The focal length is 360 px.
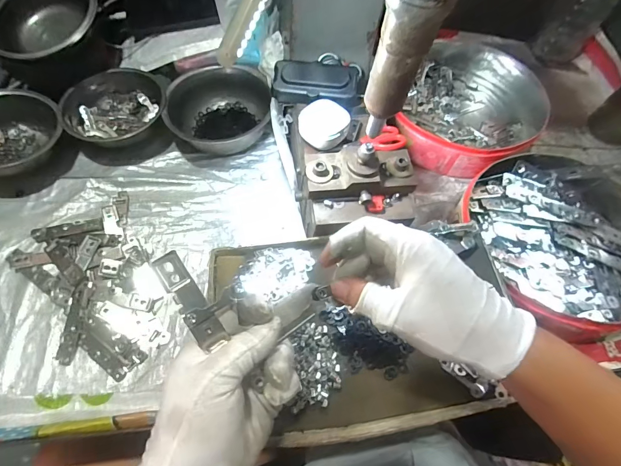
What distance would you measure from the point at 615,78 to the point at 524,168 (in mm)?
327

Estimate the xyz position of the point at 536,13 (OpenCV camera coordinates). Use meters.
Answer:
(0.416, -0.407, 0.681)

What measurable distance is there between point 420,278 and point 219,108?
47.0 cm

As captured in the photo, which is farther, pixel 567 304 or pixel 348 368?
pixel 567 304

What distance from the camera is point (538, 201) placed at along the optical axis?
50.6cm

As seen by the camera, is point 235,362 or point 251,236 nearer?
point 235,362

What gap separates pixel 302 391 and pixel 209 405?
0.453ft

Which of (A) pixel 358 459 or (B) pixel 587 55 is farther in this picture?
(B) pixel 587 55

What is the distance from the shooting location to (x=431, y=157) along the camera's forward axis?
0.543 m

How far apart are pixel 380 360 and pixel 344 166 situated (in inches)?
7.96

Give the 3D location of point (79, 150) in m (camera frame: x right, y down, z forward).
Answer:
(-0.347, -0.123, 0.513)

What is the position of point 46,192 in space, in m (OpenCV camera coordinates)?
(-0.372, -0.056, 0.481)

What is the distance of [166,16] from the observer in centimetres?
56.6

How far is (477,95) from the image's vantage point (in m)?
0.637

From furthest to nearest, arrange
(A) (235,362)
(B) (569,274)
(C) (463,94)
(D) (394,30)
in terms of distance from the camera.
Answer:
(C) (463,94)
(B) (569,274)
(D) (394,30)
(A) (235,362)

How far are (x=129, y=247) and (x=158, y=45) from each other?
1.074 ft

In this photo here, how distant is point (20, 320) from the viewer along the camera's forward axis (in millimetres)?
400

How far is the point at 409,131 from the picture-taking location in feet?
1.732

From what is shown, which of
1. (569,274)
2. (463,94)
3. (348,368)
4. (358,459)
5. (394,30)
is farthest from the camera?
(463,94)

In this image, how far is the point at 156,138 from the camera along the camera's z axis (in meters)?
0.529

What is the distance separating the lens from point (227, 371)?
0.698 feet

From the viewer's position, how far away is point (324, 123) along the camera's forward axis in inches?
16.27

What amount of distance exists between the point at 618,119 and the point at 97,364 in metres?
0.833
